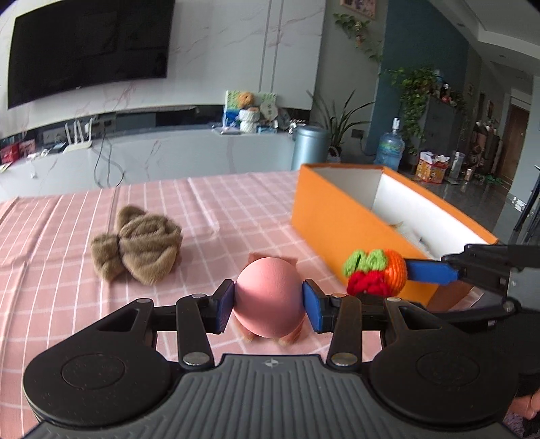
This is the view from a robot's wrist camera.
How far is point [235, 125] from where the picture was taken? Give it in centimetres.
171.3 centimetres
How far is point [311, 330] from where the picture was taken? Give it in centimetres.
27.1 centimetres
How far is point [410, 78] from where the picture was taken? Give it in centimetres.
198.0 centimetres
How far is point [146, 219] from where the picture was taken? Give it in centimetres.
32.4 centimetres
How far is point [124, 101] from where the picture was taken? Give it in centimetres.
130.5 centimetres
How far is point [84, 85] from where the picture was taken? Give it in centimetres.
104.6 centimetres
